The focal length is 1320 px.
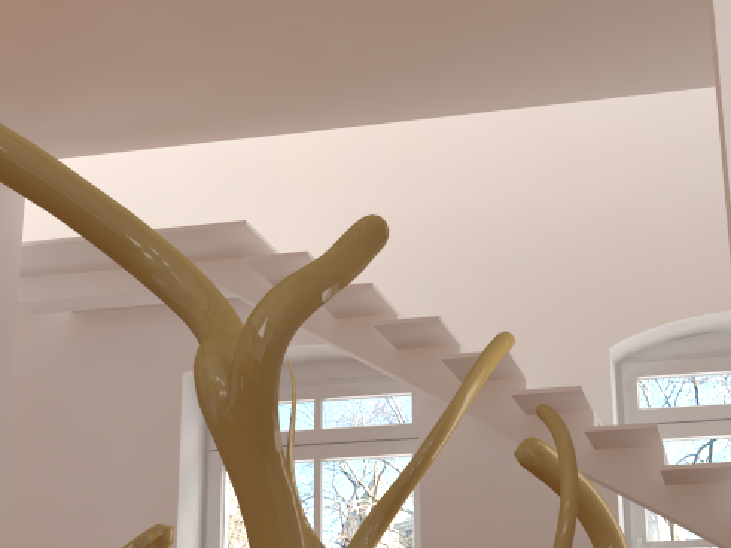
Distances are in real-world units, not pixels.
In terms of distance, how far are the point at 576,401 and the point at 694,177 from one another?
67.0 inches

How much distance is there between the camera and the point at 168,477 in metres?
7.02

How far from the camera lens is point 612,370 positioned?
6696 mm

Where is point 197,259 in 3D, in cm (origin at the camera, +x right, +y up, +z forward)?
(-82, 7, 656)

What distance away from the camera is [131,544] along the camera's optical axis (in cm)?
41

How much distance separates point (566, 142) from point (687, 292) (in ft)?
3.44

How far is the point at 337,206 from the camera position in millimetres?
7223

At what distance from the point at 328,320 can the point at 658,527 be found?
3171 mm

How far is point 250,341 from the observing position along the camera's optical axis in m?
0.32

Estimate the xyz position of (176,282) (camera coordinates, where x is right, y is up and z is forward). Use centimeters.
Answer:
(-5, 0, 38)

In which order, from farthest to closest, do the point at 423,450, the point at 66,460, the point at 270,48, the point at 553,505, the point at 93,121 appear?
the point at 66,460 > the point at 553,505 > the point at 93,121 > the point at 270,48 > the point at 423,450

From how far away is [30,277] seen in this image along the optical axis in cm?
681

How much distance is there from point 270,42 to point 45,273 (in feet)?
7.16

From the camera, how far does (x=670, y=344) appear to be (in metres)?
6.86

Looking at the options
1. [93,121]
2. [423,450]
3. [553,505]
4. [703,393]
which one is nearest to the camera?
[423,450]

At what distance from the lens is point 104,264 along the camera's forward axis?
662cm

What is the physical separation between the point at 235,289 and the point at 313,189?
1.03 m

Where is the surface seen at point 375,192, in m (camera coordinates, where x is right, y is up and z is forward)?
(0.06, 0.44, 7.19)

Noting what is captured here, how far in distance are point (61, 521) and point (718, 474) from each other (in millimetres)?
3566

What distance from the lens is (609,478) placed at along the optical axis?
18.8 feet

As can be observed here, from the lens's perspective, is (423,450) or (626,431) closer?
(423,450)

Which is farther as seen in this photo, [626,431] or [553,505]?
[553,505]
